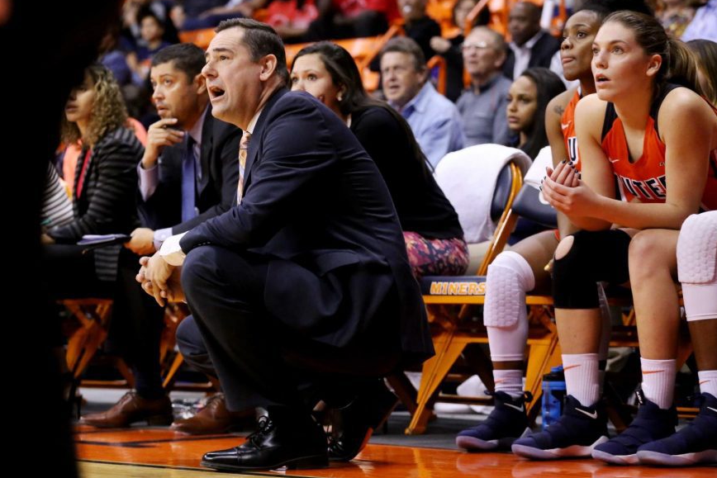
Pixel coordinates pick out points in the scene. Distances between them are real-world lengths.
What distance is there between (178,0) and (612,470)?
61.7ft

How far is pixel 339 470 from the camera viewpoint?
20.3 ft

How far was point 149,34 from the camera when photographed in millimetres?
20416

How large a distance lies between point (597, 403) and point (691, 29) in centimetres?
608

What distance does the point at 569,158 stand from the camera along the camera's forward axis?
7.87 metres

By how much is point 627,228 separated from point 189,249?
152cm

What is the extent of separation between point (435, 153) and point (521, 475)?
20.5ft

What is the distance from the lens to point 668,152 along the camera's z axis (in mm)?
6490

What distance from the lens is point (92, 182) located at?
32.6 ft

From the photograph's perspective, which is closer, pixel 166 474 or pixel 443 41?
pixel 166 474

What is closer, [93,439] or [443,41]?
[93,439]

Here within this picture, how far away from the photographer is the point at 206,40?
73.0 feet

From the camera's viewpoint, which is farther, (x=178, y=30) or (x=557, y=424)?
(x=178, y=30)

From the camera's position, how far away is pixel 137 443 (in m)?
7.74

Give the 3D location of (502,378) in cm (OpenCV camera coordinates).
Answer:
(47, 45, 724)

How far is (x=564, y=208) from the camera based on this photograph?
638 centimetres

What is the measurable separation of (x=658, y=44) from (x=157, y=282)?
1.70m

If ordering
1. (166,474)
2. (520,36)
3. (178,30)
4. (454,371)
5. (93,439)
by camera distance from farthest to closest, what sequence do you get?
(178,30) → (520,36) → (454,371) → (93,439) → (166,474)

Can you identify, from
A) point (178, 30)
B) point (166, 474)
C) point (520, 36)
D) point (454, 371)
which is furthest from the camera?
point (178, 30)

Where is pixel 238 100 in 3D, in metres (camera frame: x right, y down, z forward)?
(-0.36, -0.42, 6.73)

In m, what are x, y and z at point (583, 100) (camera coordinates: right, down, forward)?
(0.73, -0.45, 7.22)

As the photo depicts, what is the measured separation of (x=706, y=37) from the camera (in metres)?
12.2

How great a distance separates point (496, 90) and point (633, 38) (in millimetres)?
6889
